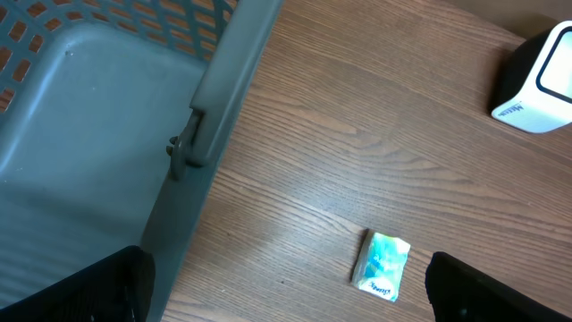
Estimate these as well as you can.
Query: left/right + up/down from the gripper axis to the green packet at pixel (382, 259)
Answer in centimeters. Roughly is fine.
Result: 12 right, 19 down
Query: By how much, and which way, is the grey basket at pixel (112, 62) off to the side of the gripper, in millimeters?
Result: 230 left
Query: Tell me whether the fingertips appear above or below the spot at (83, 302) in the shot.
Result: above
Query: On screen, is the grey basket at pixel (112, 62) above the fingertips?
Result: yes
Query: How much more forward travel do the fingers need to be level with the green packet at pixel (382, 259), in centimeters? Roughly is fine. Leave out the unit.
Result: 19
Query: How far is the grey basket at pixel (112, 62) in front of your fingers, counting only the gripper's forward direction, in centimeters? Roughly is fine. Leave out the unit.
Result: 33
